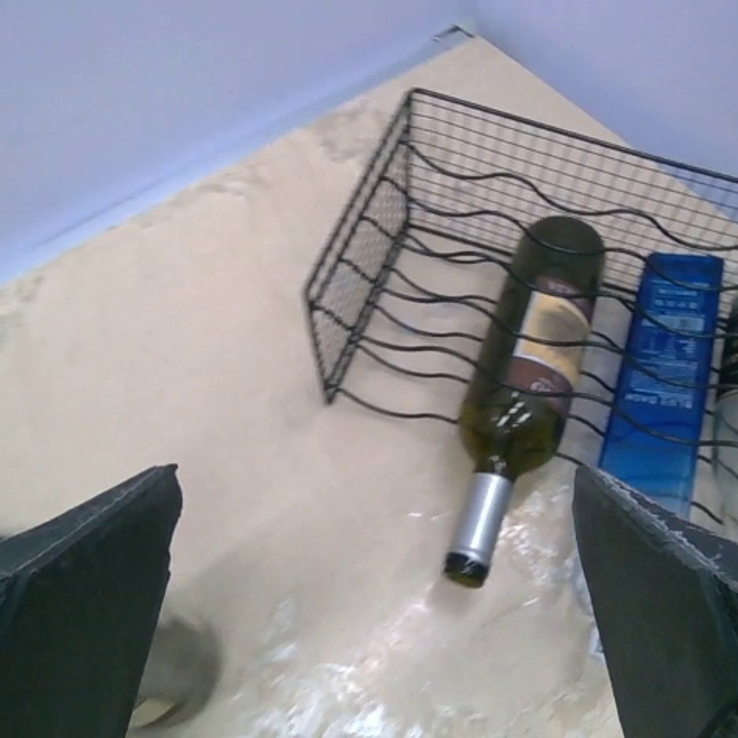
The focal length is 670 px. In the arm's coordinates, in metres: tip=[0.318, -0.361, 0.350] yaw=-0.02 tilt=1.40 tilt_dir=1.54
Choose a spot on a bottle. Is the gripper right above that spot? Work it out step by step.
Bottle: pixel (526, 372)
Going straight down, the gripper lands at: (380, 680)
Offset right in the picture ~ 0.095 m
Offset up in the picture ~ 0.179 m
Picture right, in the arm's axes = (cos(yaw), sin(yaw)) = (cos(-0.02), sin(-0.02)) = (1.000, -0.020)
Picture up, in the arm's axes = (-sin(yaw), cos(yaw)) = (0.020, 1.000)
Move = offset right * picture right + offset up * picture up = 0.095 * (1.000, -0.020) + 0.179 * (0.020, 1.000) = (0.099, 0.177) m
Target = tip + move = (0.318, -0.361) + (0.099, 0.177) = (0.417, -0.184) m
Length of the move = sqrt(0.099**2 + 0.177**2) = 0.203 m
Lined up (within 0.02 m)? 0.203 >= 0.02, so no
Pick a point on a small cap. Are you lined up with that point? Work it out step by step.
Small cap: pixel (462, 570)
Going straight down, the gripper lands at: (380, 680)
Offset right in the picture ~ 0.050 m
Offset up in the picture ~ 0.055 m
Picture right, in the arm's axes = (cos(yaw), sin(yaw)) = (cos(-0.02), sin(-0.02)) = (1.000, -0.020)
Picture up, in the arm's axes = (-sin(yaw), cos(yaw)) = (0.020, 1.000)
Move = offset right * picture right + offset up * picture up = 0.050 * (1.000, -0.020) + 0.055 * (0.020, 1.000) = (0.051, 0.054) m
Target = tip + move = (0.318, -0.361) + (0.051, 0.054) = (0.369, -0.307) m
Length of the move = sqrt(0.051**2 + 0.054**2) = 0.074 m
Lined up (within 0.02 m)? 0.074 >= 0.02, so no
